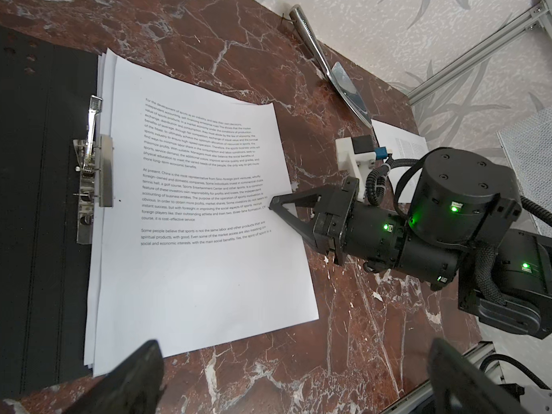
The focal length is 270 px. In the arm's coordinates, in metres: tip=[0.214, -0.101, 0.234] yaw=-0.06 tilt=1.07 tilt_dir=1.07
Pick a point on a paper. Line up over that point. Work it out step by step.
Paper: at (206, 279)
Where the gripper would land: (145, 348)
Error right in the image ≈ 0.049 m
Error up in the image ≈ 0.065 m
Image right, in the arm's axes = (cos(yaw), sin(yaw)) = (cos(-0.06), sin(-0.06)) = (0.998, -0.060)
Image up, in the arm's axes = (-sin(yaw), cos(yaw)) = (0.060, 0.998)
Move = error right × image right + error up × image up = 0.049 × (0.998, -0.060) + 0.065 × (0.060, 0.998) = (0.053, 0.062) m
Target = tip + move = (0.214, -0.101) + (0.053, 0.062) = (0.267, -0.039) m
Distance to move = √(0.053² + 0.062²) = 0.082 m
Lined up already (within 0.02 m)? 0.082 ≥ 0.02, so no
